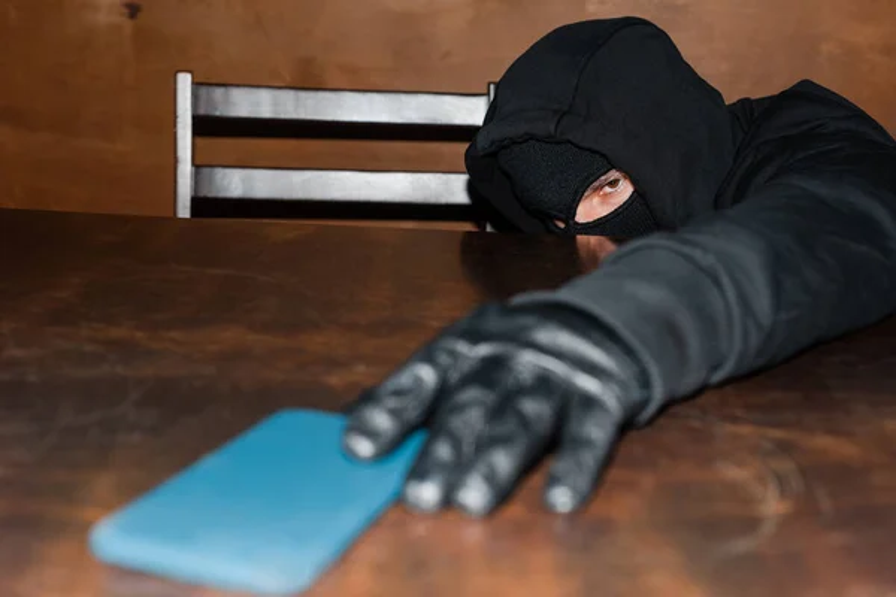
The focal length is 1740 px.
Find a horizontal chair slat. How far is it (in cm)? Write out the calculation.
Location: (339, 105)
Edge pixels: (193, 99), (483, 111)
Apparent size = sqrt((483 - 193)^2 + (111 - 99)^2) = 290 px
Real size ≈ 33.7 cm
Distance from the camera = focal length * real size / apparent size = 1740 * 33.7 / 290 = 202.2 cm
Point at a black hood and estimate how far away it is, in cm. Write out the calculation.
Location: (613, 117)
Edge pixels: (493, 102), (735, 135)
Apparent size = sqrt((735 - 493)^2 + (135 - 102)^2) = 244 px
Real size ≈ 24.5 cm
Distance from the camera = focal length * real size / apparent size = 1740 * 24.5 / 244 = 174.7 cm
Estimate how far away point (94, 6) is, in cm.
253.9
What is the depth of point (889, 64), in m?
2.60
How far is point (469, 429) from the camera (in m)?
1.02
